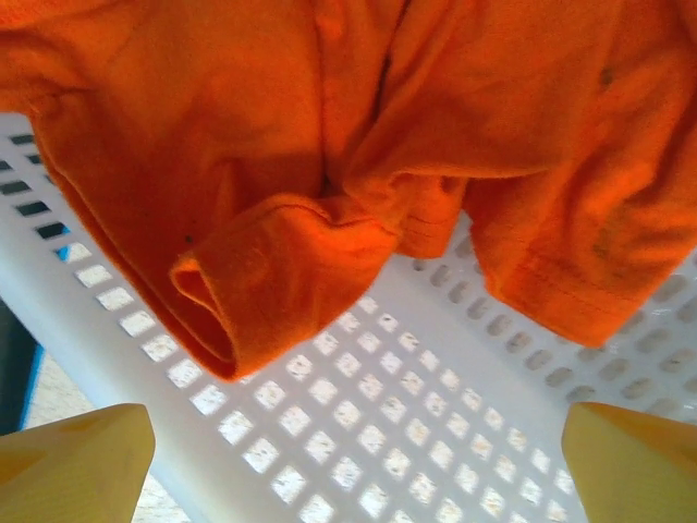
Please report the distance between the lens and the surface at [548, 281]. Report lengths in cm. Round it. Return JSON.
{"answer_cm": 14}
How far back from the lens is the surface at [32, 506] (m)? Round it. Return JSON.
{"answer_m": 0.06}
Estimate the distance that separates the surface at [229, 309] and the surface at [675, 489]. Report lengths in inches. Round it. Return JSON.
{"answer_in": 3}
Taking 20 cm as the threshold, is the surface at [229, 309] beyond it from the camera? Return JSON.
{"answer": false}
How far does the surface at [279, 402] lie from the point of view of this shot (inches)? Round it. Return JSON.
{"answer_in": 5}
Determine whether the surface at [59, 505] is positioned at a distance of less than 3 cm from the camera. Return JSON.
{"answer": false}
